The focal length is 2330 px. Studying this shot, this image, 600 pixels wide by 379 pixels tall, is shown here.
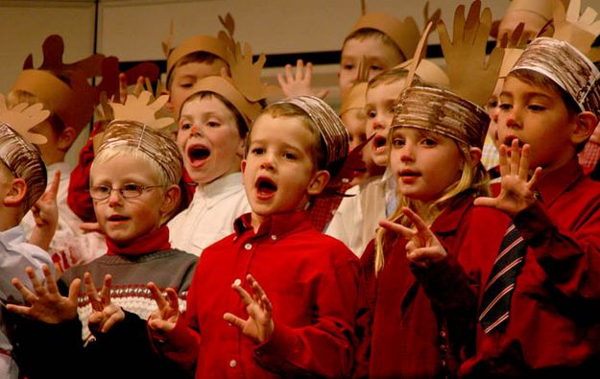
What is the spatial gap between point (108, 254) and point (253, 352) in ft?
4.69

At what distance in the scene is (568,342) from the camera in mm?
4992

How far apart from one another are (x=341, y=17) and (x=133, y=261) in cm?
437

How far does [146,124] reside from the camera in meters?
7.11

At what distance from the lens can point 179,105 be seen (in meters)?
8.98

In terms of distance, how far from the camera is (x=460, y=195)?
18.8 ft

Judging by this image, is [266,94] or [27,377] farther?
[266,94]

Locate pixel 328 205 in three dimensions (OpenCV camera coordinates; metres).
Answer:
(0.09, 0.05, 7.62)

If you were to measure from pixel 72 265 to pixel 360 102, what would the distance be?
3.74 feet

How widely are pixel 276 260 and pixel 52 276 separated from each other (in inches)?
24.0

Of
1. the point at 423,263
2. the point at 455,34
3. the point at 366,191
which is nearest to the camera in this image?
the point at 423,263

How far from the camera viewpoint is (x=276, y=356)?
17.5 feet

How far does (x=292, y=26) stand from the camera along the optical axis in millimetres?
11148

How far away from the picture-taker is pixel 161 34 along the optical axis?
11625mm

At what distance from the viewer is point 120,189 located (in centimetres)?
670

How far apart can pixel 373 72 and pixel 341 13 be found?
2447mm

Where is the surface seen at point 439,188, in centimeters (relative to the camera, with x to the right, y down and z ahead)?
(35, 0, 579)

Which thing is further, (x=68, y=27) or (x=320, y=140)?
(x=68, y=27)

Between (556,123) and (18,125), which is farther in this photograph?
(18,125)

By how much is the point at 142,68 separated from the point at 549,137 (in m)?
3.72

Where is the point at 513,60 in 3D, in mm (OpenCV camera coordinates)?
(621, -375, 6777)

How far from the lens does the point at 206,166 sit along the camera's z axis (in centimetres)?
785

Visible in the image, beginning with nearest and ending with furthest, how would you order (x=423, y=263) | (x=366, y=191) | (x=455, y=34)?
1. (x=423, y=263)
2. (x=455, y=34)
3. (x=366, y=191)
